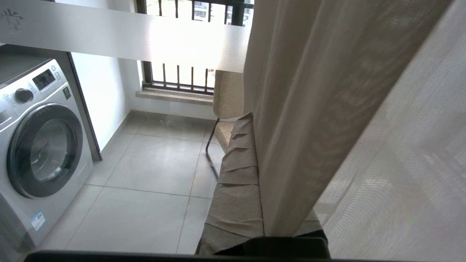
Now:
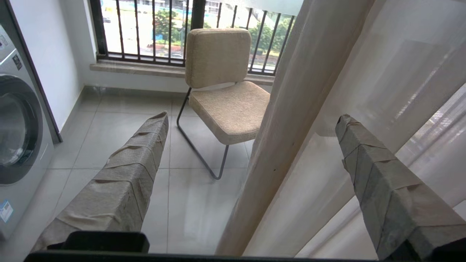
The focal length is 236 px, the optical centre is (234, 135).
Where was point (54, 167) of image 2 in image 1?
[90, 183]
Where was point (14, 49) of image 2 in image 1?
[65, 82]
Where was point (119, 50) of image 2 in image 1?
[162, 79]
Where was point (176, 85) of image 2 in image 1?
[209, 113]
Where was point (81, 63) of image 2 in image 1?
[129, 91]
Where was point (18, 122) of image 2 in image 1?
[62, 143]
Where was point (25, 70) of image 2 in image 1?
[73, 99]
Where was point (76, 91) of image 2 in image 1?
[122, 115]
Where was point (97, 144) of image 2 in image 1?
[130, 165]
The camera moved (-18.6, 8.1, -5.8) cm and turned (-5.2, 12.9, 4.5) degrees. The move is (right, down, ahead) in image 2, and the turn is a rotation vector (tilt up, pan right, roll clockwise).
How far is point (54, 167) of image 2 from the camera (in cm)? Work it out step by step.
Match in image 1: (90, 183)
Lens distortion: small
Without the rotation = (90, 183) rotated by (5.2, -12.9, -4.5) degrees = (12, 183)
Shift in x = 12 - 54 = -42 px
Pixels from centre = 12 - 234 = -222 px
Depth = (focal length × move right - pixels from centre × move ahead) / shift = (236 × (-18.6) - (-222) × (-5.8)) / (-42) = (-4389.6 - 1287.6) / (-42) = -5677.2 / (-42) = 135.2 cm
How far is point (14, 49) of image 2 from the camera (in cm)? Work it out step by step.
Match in image 1: (65, 82)
Lens distortion: too large to triangulate
Depth by eye ≈ 101.4 cm
